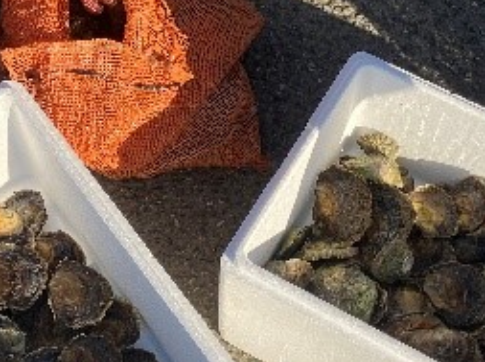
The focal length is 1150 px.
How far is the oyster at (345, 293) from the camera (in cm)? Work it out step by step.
Endpoints: (312, 271), (381, 309)
True size ≈ 14.3 cm
Size in pixels = √((381 - 312)² + (309 - 271)²) = 79 px
Distance from the camera = focal length · true size / size in pixels = 1150 · 14.3 / 79 = 208.2 cm
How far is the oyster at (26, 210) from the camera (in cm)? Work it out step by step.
Endpoints: (13, 193), (42, 230)
True size ≈ 9.0 cm
Size in pixels = √((42 - 13)² + (230 - 193)²) = 47 px
Distance from the camera = focal length · true size / size in pixels = 1150 · 9.0 / 47 = 220.2 cm
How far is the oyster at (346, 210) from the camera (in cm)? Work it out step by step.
Endpoints: (341, 168), (341, 243)
True size ≈ 14.0 cm
Size in pixels = 243 - 168 = 75 px
Distance from the camera = focal length · true size / size in pixels = 1150 · 14.0 / 75 = 214.7 cm
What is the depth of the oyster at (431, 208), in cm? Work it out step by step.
Endpoints: (434, 185), (434, 238)
True size ≈ 10.3 cm
Size in pixels = 238 - 185 = 53 px
Distance from the camera = focal length · true size / size in pixels = 1150 · 10.3 / 53 = 223.5 cm
